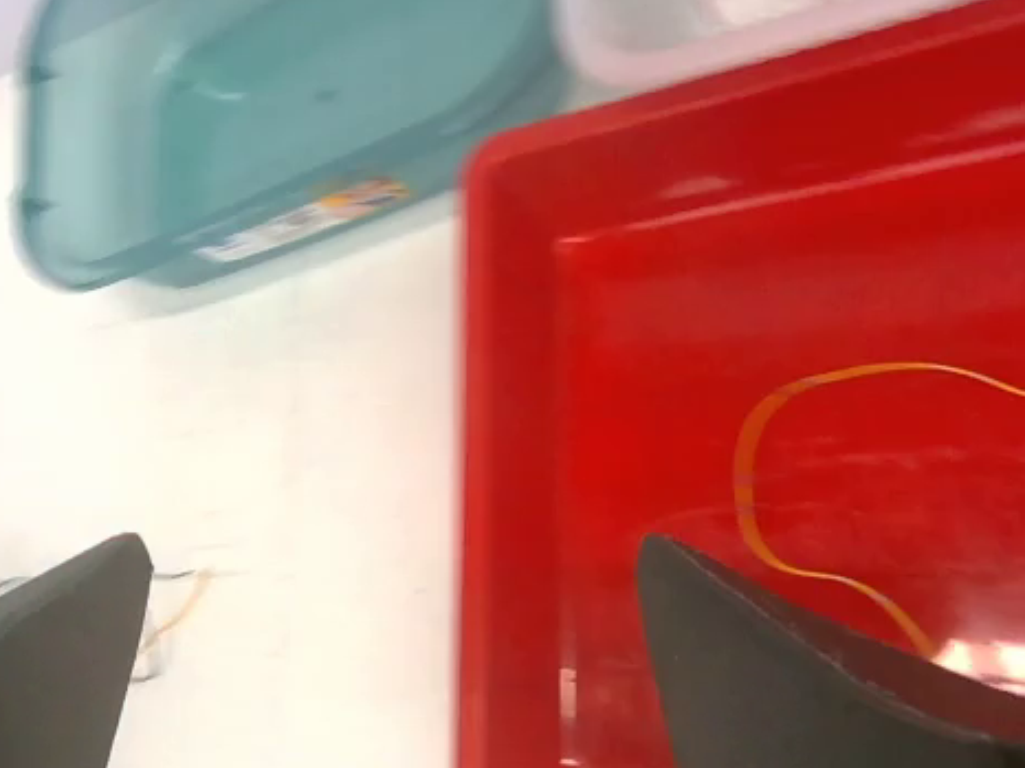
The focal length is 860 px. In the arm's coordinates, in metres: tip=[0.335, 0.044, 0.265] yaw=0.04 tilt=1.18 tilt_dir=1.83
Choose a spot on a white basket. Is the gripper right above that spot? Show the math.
White basket: pixel (652, 7)
Spot straight below the gripper: (692, 614)
Gap right in the image ≈ 0.014 m, ignoring height (the point only appears left of the landing spot because of the viewpoint)
Gap up in the image ≈ 0.263 m
Image right, in the arm's axes = (cos(yaw), sin(yaw)) = (cos(0.04), sin(0.04)) = (0.999, 0.040)
Image up, in the arm's axes = (-sin(yaw), cos(yaw)) = (-0.040, 0.999)
Move = gap right × image right + gap up × image up = 0.014 × (0.999, 0.040) + 0.263 × (-0.040, 0.999) = (0.003, 0.263) m
Target = tip + move = (0.335, 0.044) + (0.003, 0.263) = (0.338, 0.307) m
Distance to move = √(0.003² + 0.263²) = 0.263 m
Lined up (within 0.02 m)? 0.263 ≥ 0.02, so no
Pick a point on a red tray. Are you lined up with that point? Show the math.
Red tray: pixel (878, 199)
Spot straight below the gripper: (692, 614)
Gap right in the image ≈ 0.091 m
Gap up in the image ≈ 0.173 m
Image right, in the arm's axes = (cos(yaw), sin(yaw)) = (cos(0.04), sin(0.04)) = (0.999, 0.040)
Image up, in the arm's axes = (-sin(yaw), cos(yaw)) = (-0.040, 0.999)
Move = gap right × image right + gap up × image up = 0.091 × (0.999, 0.040) + 0.173 × (-0.040, 0.999) = (0.084, 0.176) m
Target = tip + move = (0.335, 0.044) + (0.084, 0.176) = (0.419, 0.220) m
Distance to move = √(0.084² + 0.176²) = 0.195 m
Lined up (within 0.02 m)? 0.195 ≥ 0.02, so no
